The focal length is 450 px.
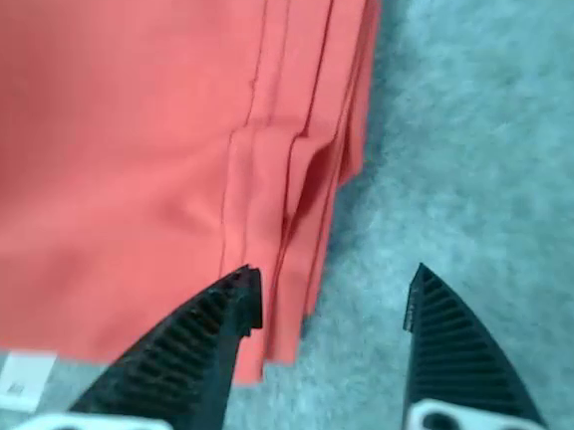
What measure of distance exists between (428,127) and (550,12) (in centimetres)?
5.1

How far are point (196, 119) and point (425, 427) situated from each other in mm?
97

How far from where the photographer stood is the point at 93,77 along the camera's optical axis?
0.128 metres

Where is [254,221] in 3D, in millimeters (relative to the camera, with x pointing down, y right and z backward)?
(2, -9, -124)

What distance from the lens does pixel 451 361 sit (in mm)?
95

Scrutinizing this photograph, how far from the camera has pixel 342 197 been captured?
15.7 cm

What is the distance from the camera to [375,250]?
0.162 meters

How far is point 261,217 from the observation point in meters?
0.124

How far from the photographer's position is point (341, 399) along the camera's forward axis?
178 millimetres

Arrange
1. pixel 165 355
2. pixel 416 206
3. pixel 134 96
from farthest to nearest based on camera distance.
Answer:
pixel 416 206 → pixel 134 96 → pixel 165 355

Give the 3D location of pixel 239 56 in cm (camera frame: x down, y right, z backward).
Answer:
(-4.6, -1.4, -13.1)

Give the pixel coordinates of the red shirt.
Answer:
[131, 135]

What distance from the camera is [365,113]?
0.141 meters

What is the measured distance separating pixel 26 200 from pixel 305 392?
0.393 feet

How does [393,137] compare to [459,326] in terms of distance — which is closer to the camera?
[459,326]

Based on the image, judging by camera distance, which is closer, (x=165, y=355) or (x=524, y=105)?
(x=165, y=355)

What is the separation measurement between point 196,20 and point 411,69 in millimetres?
68

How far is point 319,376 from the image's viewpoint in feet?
0.575
